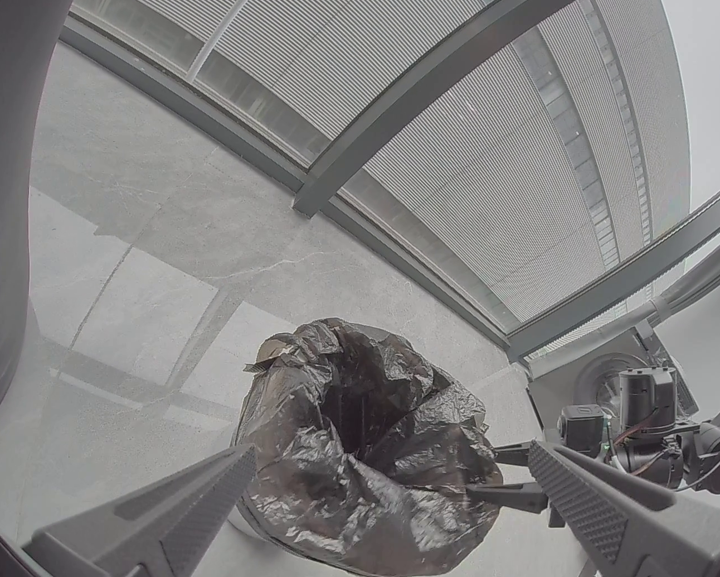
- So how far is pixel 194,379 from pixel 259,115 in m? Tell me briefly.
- approx 0.73 m
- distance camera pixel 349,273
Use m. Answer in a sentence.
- That's 0.82 m.
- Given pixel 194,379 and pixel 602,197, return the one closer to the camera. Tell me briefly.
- Pixel 194,379, by the look of it.
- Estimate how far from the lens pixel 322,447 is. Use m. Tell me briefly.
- Depth: 0.15 m.
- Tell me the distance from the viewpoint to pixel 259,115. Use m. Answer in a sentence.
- Its depth is about 0.75 m.
